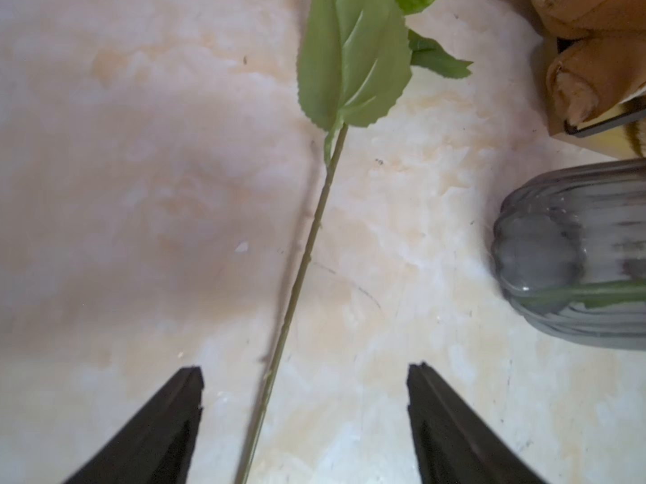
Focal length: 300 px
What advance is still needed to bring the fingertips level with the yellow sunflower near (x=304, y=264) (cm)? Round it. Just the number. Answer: 7
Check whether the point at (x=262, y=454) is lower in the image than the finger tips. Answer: yes
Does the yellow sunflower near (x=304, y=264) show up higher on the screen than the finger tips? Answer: yes
